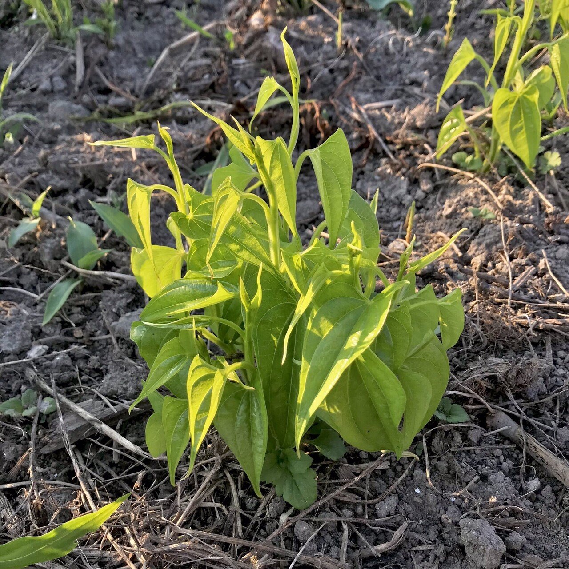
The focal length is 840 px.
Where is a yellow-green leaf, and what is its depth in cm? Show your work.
Location: (519, 122)
Endpoints: (511, 91), (529, 168)
Span in pixels = √((529 − 511)² + (168 − 91)²) = 79 px
Physical span ≈ 8.2 cm
Depth = focal length × physical span / span in pixels = 840 × 8.2 / 79 = 87.2 cm
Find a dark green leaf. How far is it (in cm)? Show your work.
Location: (291, 477)
Endpoints: (272, 452), (312, 503)
Span in pixels = √((312 − 272)² + (503 − 452)²) = 65 px
Physical span ≈ 5.2 cm
Depth = focal length × physical span / span in pixels = 840 × 5.2 / 65 = 67.2 cm
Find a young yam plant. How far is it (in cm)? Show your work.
Location: (282, 315)
Endpoints: (197, 107), (340, 455)
Span in pixels = √((340 − 197)² + (455 − 107)²) = 376 px
Physical span ≈ 27.3 cm
Depth = focal length × physical span / span in pixels = 840 × 27.3 / 376 = 61.0 cm
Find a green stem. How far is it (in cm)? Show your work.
Location: (272, 211)
Endpoints: (261, 157), (278, 270)
Span in pixels = √((278 − 261)² + (270 − 157)²) = 114 px
Physical span ≈ 8.0 cm
Depth = focal length × physical span / span in pixels = 840 × 8.0 / 114 = 58.9 cm
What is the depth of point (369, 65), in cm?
115.9
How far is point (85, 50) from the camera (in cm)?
123.7
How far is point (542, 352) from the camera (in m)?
0.773
